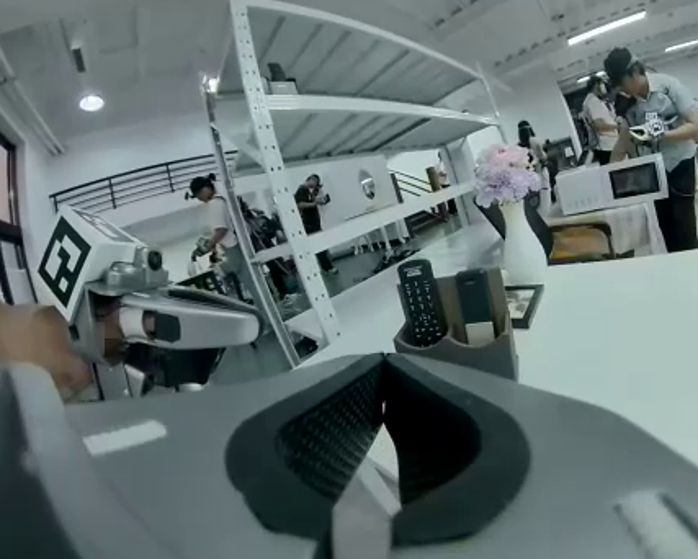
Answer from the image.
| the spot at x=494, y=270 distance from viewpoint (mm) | 293 |
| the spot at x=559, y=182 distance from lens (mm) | 1059 |
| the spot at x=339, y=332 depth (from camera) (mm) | 717 |
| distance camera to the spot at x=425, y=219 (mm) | 4396 |
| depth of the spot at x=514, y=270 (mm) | 516 |
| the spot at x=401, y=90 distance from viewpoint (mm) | 1498 |
